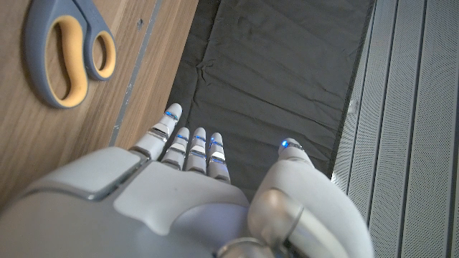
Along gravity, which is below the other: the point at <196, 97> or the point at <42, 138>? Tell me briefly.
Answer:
The point at <42, 138> is lower.
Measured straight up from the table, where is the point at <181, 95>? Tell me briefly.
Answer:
It's 1.0 inches up.
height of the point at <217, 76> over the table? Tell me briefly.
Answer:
It's 5.3 inches up.
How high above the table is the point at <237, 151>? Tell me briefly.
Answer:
Its height is 11.9 inches.
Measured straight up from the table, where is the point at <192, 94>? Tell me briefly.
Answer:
Its height is 2.4 inches.
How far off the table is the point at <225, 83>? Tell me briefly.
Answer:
It's 6.8 inches up.
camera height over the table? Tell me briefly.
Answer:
The camera is at 4.8 inches.
